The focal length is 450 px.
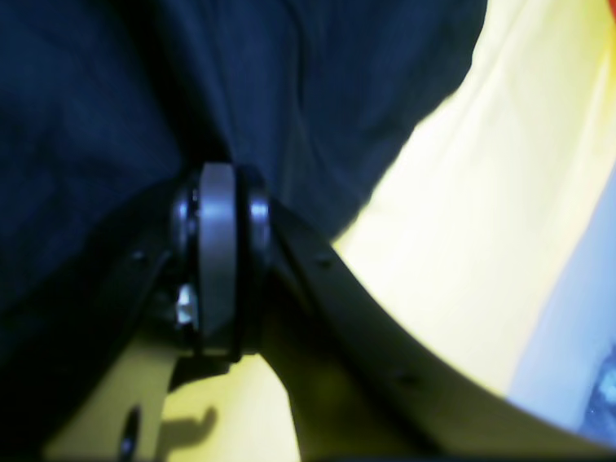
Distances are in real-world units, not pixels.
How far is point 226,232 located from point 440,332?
25.9cm

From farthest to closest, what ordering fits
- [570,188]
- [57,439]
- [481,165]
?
[570,188]
[481,165]
[57,439]

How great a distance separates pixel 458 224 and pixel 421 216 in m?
0.046

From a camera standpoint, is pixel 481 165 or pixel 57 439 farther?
pixel 481 165

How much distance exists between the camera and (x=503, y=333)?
39.5 cm

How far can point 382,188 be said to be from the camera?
259mm

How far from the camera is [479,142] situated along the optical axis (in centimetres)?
33.0

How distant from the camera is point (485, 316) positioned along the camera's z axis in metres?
0.368

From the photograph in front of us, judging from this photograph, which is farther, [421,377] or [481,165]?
[481,165]

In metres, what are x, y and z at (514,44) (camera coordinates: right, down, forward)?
(0.148, -0.137, 0.352)

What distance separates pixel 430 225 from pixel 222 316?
0.224 metres

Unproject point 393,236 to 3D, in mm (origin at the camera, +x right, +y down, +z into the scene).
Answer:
(47, 3, 271)

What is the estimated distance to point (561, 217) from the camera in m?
0.457

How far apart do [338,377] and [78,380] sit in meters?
0.035

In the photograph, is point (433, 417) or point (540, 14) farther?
point (540, 14)

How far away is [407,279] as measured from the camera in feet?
0.941

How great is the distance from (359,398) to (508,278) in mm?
361

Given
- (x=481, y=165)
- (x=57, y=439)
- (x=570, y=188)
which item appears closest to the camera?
(x=57, y=439)

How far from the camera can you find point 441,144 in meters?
0.297

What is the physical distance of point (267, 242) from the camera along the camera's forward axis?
9.0 centimetres

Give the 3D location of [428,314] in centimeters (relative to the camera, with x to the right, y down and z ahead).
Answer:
(7.4, 5.3, 30.8)

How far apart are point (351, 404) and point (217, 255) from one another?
41mm

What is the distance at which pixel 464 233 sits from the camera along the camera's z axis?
330 millimetres
